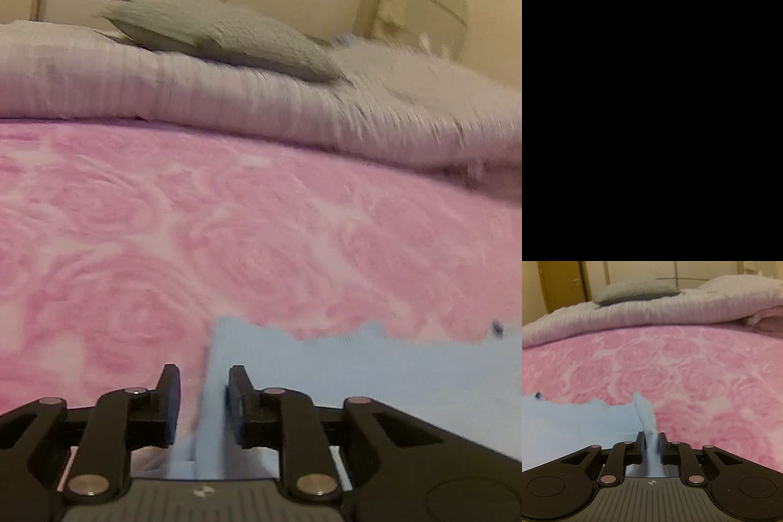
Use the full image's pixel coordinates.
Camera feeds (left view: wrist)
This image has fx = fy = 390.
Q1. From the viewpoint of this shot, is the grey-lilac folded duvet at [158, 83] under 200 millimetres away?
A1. No

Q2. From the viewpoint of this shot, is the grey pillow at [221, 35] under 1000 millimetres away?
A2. Yes

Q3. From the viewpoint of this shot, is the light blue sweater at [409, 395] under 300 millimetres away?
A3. Yes

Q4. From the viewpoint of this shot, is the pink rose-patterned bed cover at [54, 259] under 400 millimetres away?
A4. Yes

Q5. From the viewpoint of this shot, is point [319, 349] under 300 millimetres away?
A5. Yes

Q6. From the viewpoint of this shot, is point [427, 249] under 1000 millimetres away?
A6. Yes

